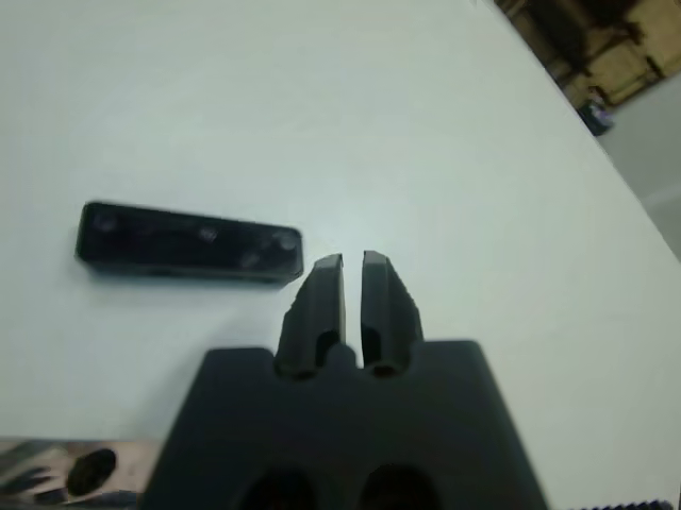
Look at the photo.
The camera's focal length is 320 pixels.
<question>how far is it the spot at (362,41) to the spot at (522,180)
(A) 21 cm (B) 39 cm (C) 71 cm</question>
<answer>(A) 21 cm</answer>
<question>please estimate depth for the spot at (212,288)
(A) 25 cm (B) 15 cm (C) 43 cm (D) 72 cm</question>
<answer>(B) 15 cm</answer>
<question>Between the spot at (439,210) and the spot at (522,180), which is nearer the lens?
(A) the spot at (439,210) (B) the spot at (522,180)</question>
<answer>(A) the spot at (439,210)</answer>
<question>The spot at (393,196) and the spot at (127,320): which of them is farther from the lens?
(A) the spot at (393,196) (B) the spot at (127,320)</question>
<answer>(A) the spot at (393,196)</answer>
